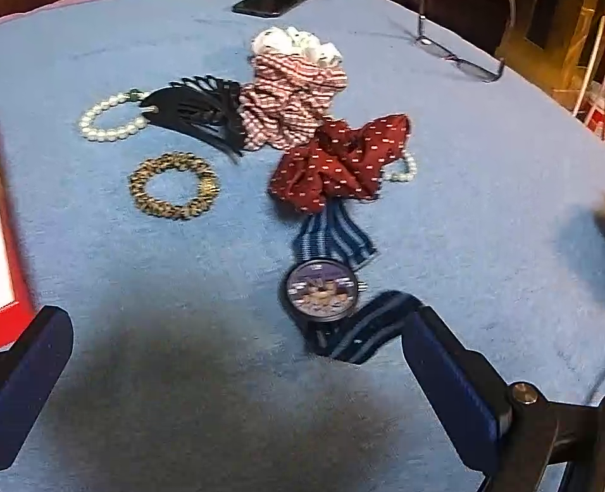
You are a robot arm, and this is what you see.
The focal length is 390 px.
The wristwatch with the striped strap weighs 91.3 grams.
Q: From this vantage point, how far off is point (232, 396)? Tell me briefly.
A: Roughly 17.0 cm.
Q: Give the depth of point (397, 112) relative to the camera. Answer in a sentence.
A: The camera is 34.0 cm from point (397, 112).
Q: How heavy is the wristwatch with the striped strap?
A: The wristwatch weighs 91.3 grams.
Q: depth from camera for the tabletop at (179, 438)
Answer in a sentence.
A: It's roughly 15.3 cm from the lens.
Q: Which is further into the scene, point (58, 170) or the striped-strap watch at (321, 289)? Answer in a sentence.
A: Point (58, 170), it's more distant.
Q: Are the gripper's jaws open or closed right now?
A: They are open.
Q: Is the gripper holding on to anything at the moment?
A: No, it isn't holding anything.
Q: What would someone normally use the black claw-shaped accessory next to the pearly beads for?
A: It is normally used to clip and hold hair in place.
